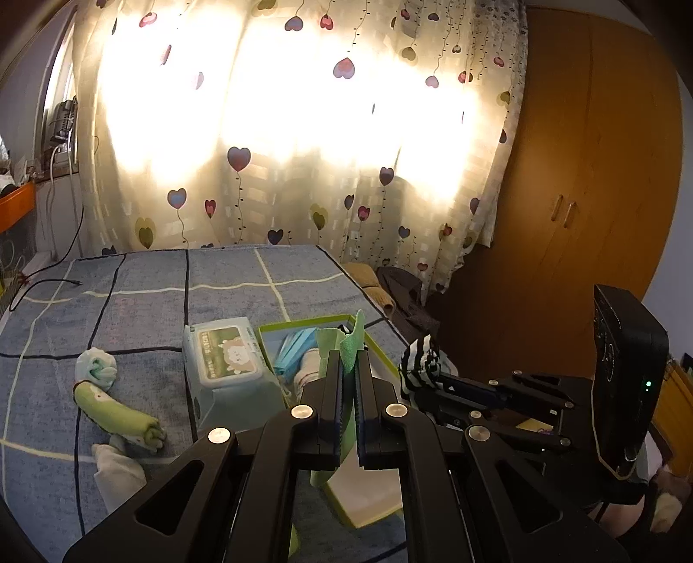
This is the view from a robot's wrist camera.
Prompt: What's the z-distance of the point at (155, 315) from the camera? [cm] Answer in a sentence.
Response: The point at (155, 315) sits 34.7 cm from the camera.

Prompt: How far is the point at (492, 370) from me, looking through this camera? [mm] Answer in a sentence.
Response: Seen from the camera, the point at (492, 370) lies at a depth of 945 mm.

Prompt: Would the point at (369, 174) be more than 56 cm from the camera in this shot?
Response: yes

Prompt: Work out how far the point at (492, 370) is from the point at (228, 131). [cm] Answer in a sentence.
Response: The distance of the point at (492, 370) from the point at (228, 131) is about 122.2 cm.

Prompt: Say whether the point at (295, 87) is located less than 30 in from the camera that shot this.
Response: yes

